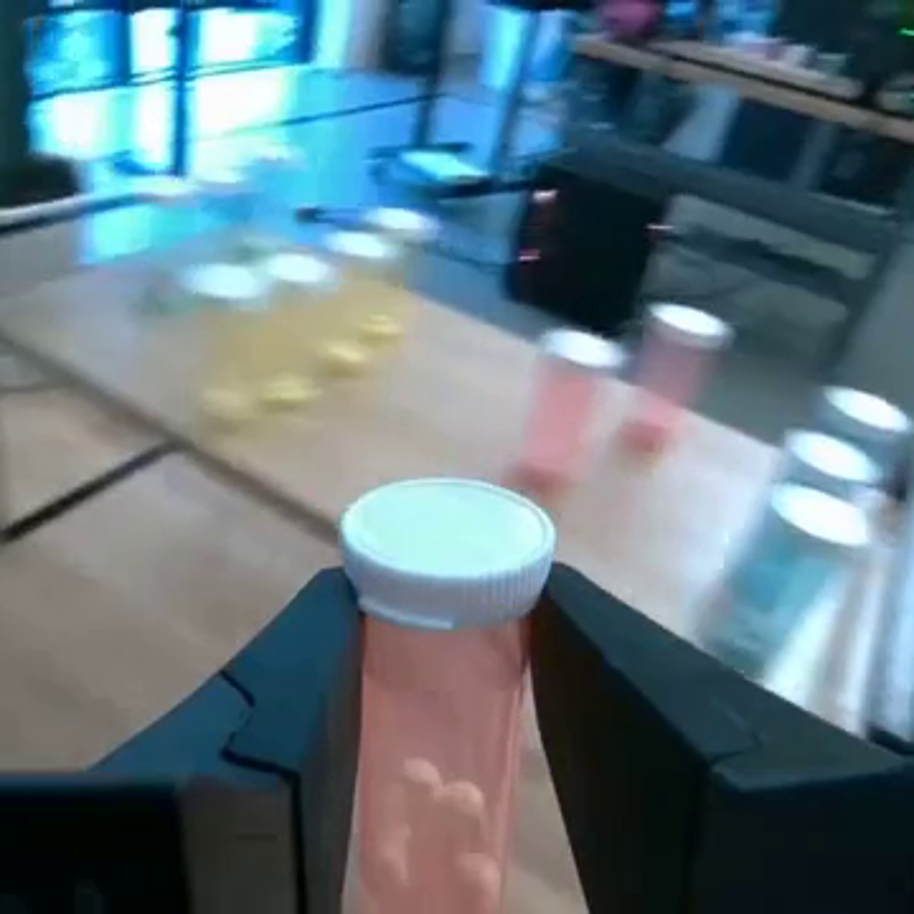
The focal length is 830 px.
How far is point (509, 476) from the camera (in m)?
0.345
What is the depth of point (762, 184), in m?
2.584
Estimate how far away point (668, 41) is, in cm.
246.1
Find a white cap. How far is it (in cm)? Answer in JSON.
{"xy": [445, 536], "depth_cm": 10.0}
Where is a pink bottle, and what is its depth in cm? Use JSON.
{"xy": [689, 333], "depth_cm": 34.5}
